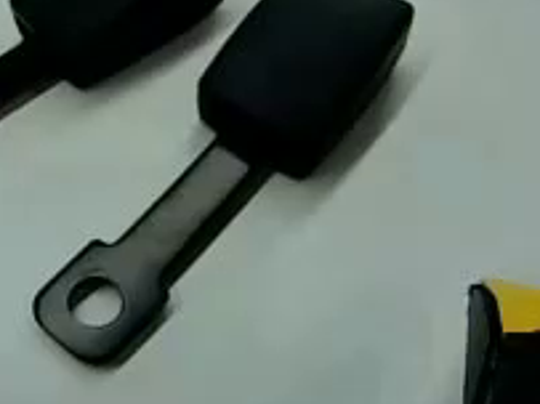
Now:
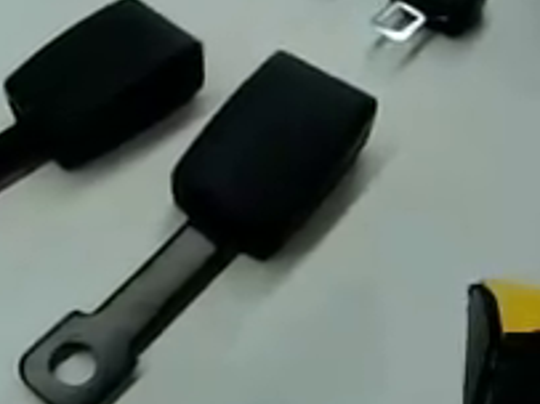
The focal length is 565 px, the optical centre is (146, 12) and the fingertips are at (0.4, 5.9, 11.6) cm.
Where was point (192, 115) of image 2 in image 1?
[214, 28]
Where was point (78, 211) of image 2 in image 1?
[93, 132]
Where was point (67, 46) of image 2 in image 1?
out of view
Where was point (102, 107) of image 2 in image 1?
[116, 21]
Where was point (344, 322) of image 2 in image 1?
[390, 247]
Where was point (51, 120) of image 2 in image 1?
[61, 38]
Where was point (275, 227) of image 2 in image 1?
[312, 143]
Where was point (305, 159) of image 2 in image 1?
[340, 70]
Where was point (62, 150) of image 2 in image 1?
[74, 69]
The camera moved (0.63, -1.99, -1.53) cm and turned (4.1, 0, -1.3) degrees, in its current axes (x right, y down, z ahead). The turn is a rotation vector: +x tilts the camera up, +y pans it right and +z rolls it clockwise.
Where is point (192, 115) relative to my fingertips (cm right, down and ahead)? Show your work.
Match in image 1: (214, 28)
Lens distortion: small
With the camera's turn undone = (214, 28) rotated by (-4.1, 0, 1.3) degrees = (213, 70)
Parallax in y = 70 - 115 = -45 px
Pixels from centre = 70 - 12 = 58 px
Depth = (focal length * move down - pixels from centre * move ahead) / parallax = (565 * (-1.99) - 58 * (-1.53)) / (-45) = (-1124.35 - (-88.74)) / (-45) = -1035.61 / (-45) = 23.0 cm
Right of the camera = (x - centre x) * depth / focal length = (192 - 146) * 23.0 / 565 = 1.9 cm
Down from the camera = (y - centre y) * depth / focal length = (115 - 12) * 23.0 / 565 = 4.2 cm
Offset = (right, down, depth) - fingertips = (1.9, 4.2, 23.0) - (0.4, 5.9, 11.6) = (1.5, -1.7, 11.4) cm
Between the fingers? no
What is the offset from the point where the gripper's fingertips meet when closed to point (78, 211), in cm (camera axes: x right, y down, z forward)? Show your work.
Match in image 1: (93, 132)
Lens distortion: too large to triangulate
Depth: about 19.9 cm
Right of the camera: about -2.5 cm
Down from the camera: about 7.4 cm
Offset = (right, down, depth) - fingertips = (-2.5, 7.4, 19.9) - (0.4, 5.9, 11.6) = (-2.9, 1.5, 8.3) cm
Between the fingers? no
